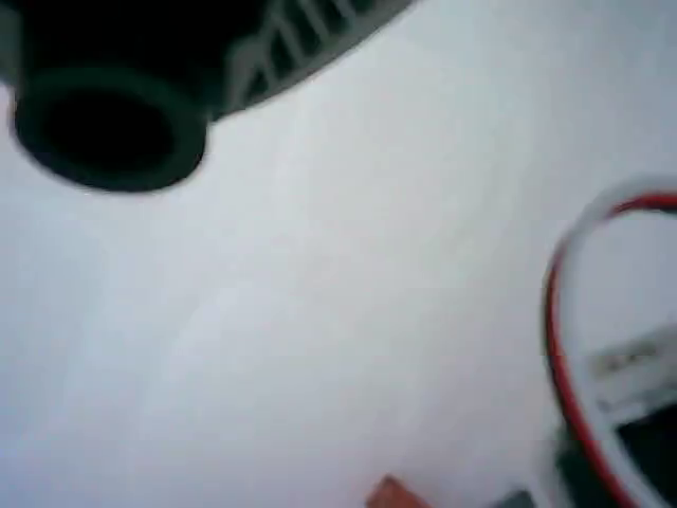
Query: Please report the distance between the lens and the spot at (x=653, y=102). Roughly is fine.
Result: Approximately 256 millimeters.
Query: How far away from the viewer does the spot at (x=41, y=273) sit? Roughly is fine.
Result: 244 millimeters or so.
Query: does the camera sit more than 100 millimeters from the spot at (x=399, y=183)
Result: Yes
